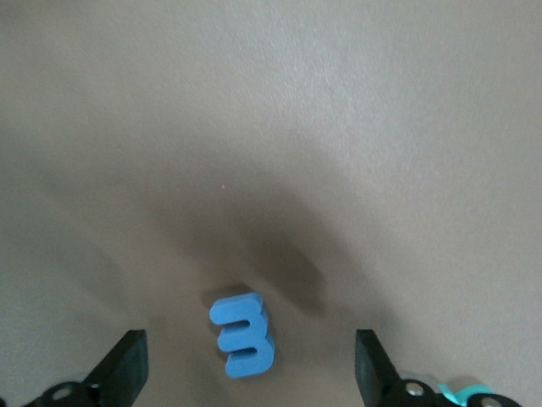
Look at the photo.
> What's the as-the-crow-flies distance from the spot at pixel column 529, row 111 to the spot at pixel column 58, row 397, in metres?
0.199
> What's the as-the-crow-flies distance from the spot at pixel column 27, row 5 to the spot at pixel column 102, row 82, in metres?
0.044
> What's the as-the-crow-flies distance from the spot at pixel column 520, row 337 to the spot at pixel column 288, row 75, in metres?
0.159
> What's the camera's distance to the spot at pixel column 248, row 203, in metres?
0.159
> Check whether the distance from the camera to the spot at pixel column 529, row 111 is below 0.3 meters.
yes
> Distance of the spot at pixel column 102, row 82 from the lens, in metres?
0.154
